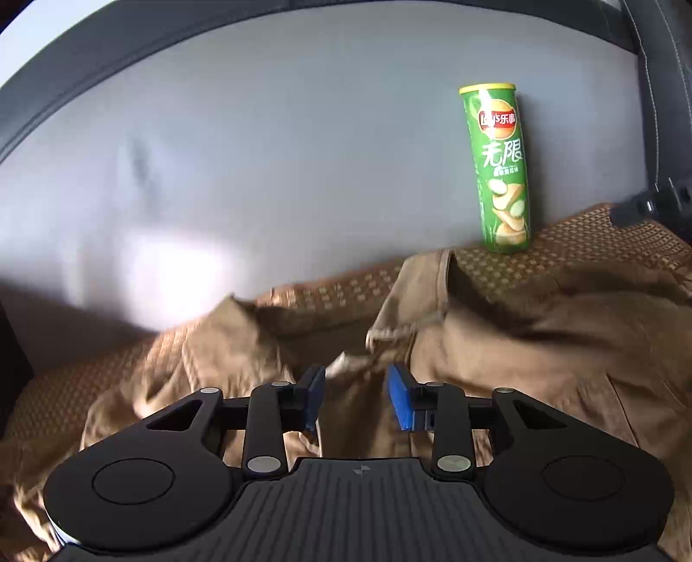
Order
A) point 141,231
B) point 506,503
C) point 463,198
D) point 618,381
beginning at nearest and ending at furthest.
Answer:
point 506,503, point 618,381, point 141,231, point 463,198

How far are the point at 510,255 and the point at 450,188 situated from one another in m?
0.113

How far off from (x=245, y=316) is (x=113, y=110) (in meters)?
0.287

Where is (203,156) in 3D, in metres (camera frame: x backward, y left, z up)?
(-0.296, 0.161, 0.143)

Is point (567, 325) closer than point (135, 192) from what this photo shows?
Yes

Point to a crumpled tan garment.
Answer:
[498, 346]

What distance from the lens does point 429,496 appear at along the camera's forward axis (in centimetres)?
5.1

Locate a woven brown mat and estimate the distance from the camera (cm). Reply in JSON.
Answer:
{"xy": [584, 242], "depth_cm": 36.7}

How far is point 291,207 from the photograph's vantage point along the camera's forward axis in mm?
346

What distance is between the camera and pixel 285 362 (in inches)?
8.70

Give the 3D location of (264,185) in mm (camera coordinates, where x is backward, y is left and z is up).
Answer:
(-328, 98, 113)

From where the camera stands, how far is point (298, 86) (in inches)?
11.32

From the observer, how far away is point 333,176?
341mm

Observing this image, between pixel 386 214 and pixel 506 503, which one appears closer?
pixel 506 503

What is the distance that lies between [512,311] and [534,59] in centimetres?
36.5

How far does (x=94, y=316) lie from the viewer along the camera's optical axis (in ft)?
1.064

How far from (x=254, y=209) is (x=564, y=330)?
0.324 m

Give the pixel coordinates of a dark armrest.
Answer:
(658,87)

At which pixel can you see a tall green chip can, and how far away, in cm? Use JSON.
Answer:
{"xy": [498, 169], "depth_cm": 32.7}

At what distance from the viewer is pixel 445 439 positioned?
6.6 centimetres

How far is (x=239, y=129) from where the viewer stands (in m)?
0.294
